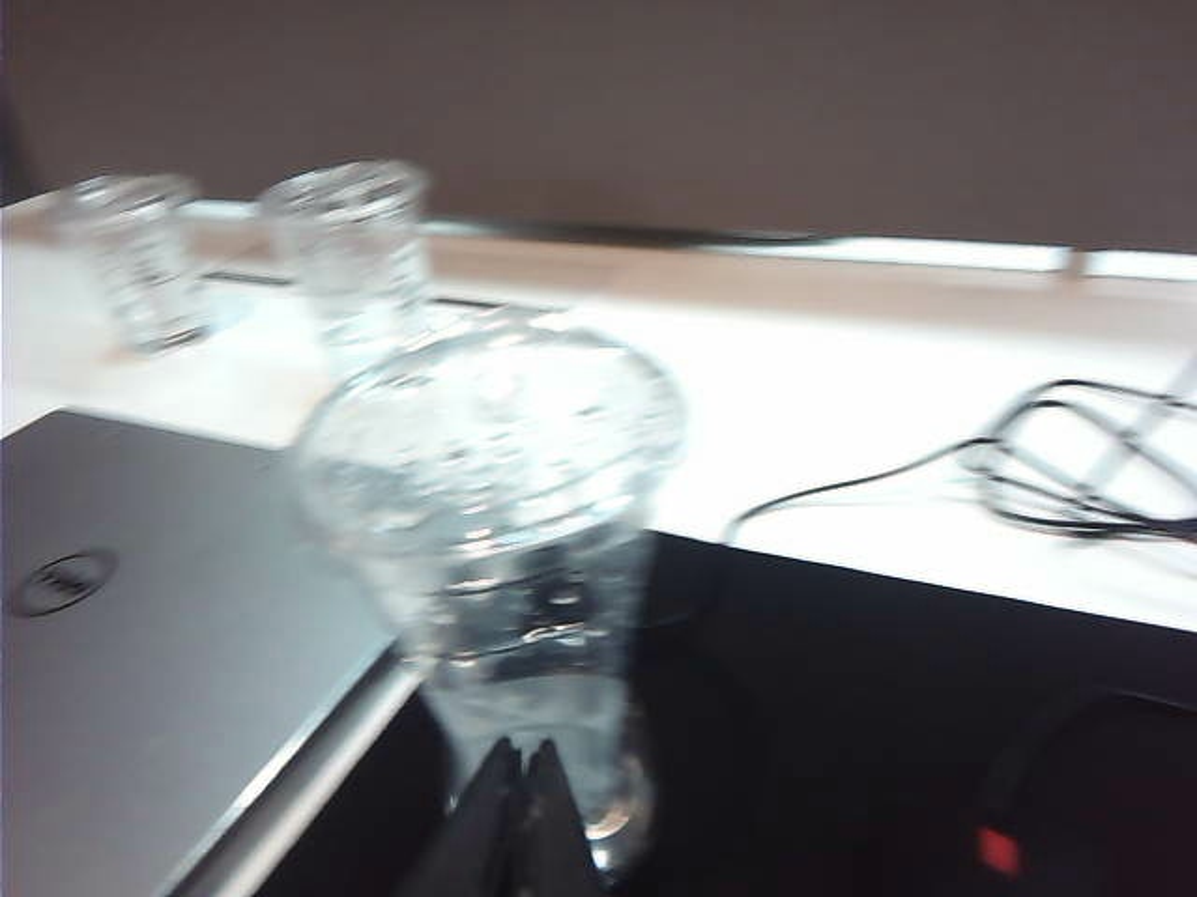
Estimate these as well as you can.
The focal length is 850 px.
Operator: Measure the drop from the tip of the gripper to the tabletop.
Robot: 6.2 inches.
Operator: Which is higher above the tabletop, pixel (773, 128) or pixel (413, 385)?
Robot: Pixel (413, 385).
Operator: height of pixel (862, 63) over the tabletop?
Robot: 5.6 inches.
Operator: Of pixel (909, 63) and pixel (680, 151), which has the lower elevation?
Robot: Pixel (680, 151).
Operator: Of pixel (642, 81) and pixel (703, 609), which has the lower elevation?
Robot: Pixel (703, 609).
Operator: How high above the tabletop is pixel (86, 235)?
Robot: 3.6 inches.
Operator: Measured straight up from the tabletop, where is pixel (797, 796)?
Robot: 0.0 inches.
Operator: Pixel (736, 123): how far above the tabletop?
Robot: 4.1 inches.
